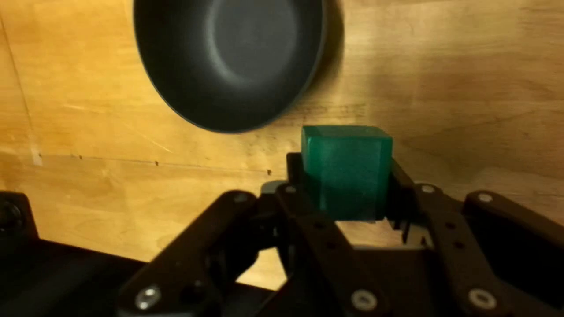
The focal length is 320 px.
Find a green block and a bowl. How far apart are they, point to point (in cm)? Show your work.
Green block: pixel (346, 169), depth ≈ 14.2 cm
Bowl: pixel (237, 106), depth ≈ 32.8 cm
Gap in the image plane ≈ 9.5 cm
Depth gap = 32.8 - 14.2 = 18.6 cm
Straight-line distance = √(gap in the image plane² + depth gap²) = √(9.5² + 18.6²) = 20.9 cm
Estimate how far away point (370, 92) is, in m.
0.29
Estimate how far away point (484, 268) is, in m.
0.08
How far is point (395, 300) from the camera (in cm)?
7.8
